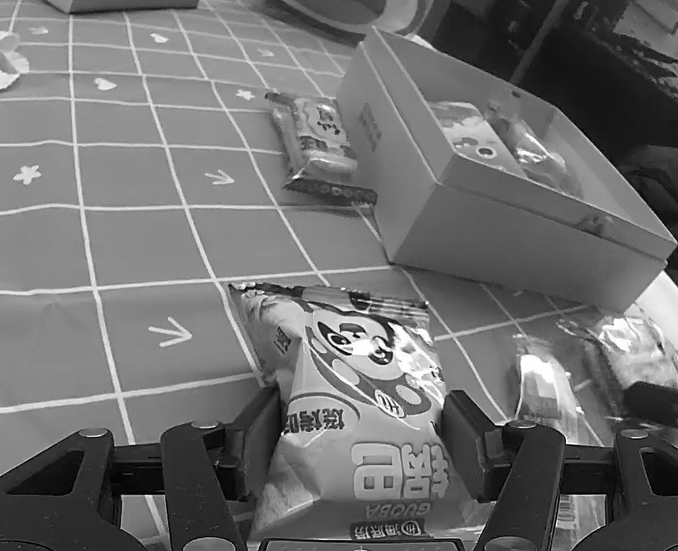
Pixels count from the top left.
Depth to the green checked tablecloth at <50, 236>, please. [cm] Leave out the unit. 18.4
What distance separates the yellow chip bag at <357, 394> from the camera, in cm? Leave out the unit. 13.6
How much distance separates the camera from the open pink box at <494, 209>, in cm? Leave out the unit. 24.4
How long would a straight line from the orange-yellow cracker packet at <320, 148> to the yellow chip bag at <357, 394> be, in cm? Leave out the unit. 17.5
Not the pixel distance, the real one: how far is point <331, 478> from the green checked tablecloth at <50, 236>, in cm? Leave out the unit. 14.7
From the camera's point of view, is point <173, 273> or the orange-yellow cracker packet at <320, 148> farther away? orange-yellow cracker packet at <320, 148>
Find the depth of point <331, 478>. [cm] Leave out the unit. 11.9
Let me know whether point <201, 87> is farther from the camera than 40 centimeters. No
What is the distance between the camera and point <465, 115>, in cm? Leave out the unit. 34.3
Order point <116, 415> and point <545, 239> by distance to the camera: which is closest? point <116, 415>
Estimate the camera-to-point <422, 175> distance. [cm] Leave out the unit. 24.2
